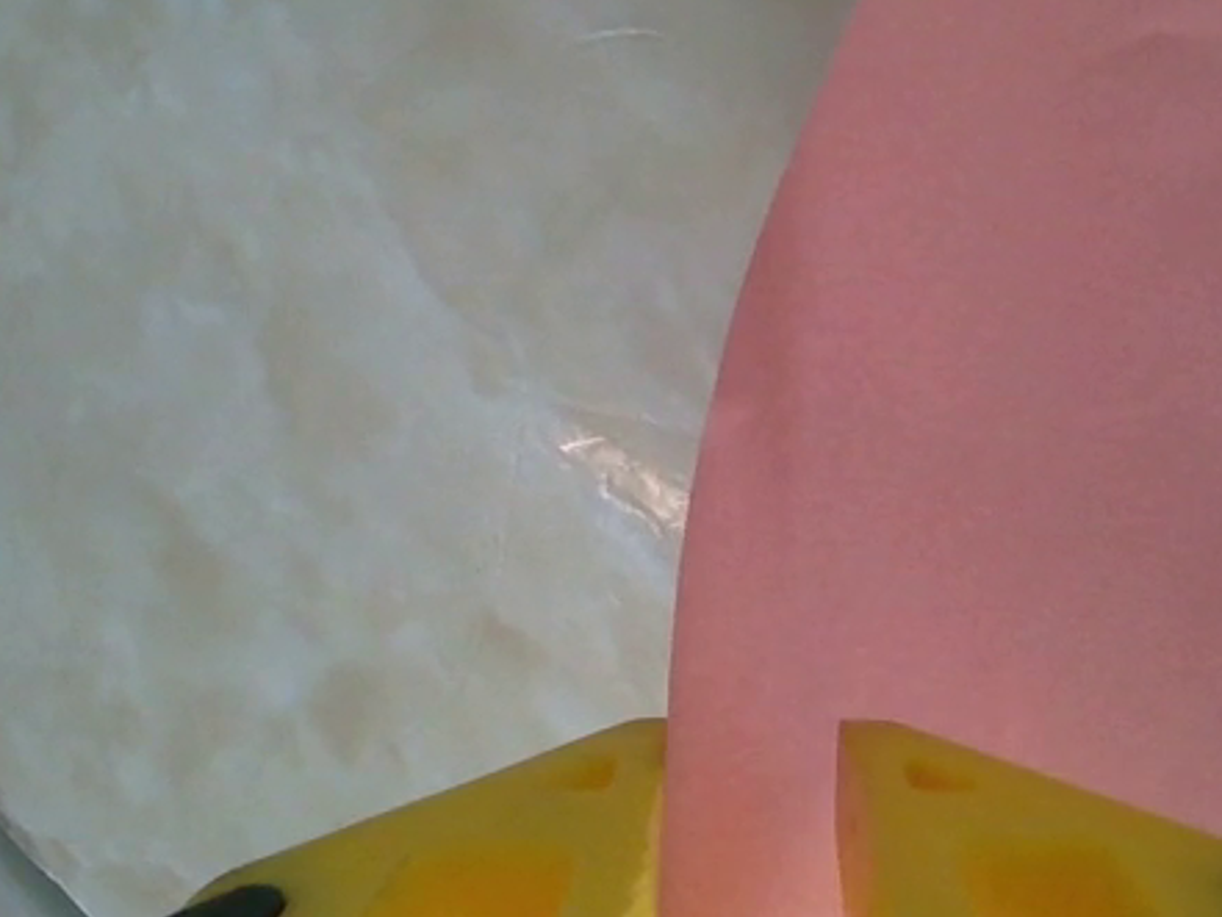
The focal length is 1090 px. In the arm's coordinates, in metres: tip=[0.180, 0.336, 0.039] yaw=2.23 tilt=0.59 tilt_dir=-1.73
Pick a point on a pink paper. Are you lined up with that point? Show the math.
Pink paper: pixel (1173, 455)
Where the gripper would land: (870, 678)
Gap right in the picture ≈ 0.031 m
Gap up in the picture ≈ 0.025 m
Picture right, in the arm's axes = (cos(yaw), sin(yaw)) = (cos(2.23), sin(2.23)) = (-0.612, 0.790)
Picture up, in the arm's axes = (-sin(yaw), cos(yaw)) = (-0.790, -0.612)
Move = gap right × picture right + gap up × picture up = 0.031 × (-0.612, 0.790) + 0.025 × (-0.790, -0.612) = (-0.039, 0.009) m
Target = tip + move = (0.180, 0.336) + (-0.039, 0.009) = (0.141, 0.345) m
Length of the move = √((-0.039)² + 0.009²) = 0.040 m
Lined up (within 0.02 m)? 0.040 ≥ 0.02, so no
